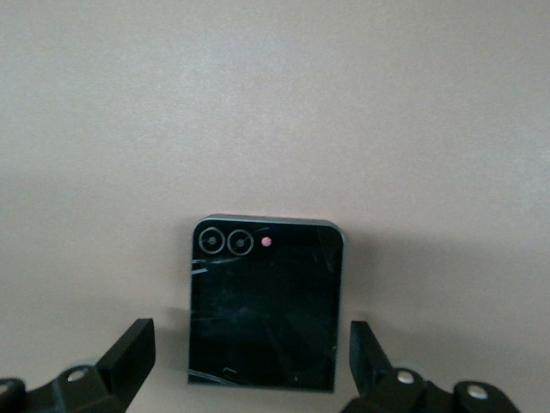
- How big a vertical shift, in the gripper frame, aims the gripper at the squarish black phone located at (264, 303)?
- 1.5 cm up relative to the gripper axis.
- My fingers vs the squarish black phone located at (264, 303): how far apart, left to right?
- I'd say 0.5 cm to the right.
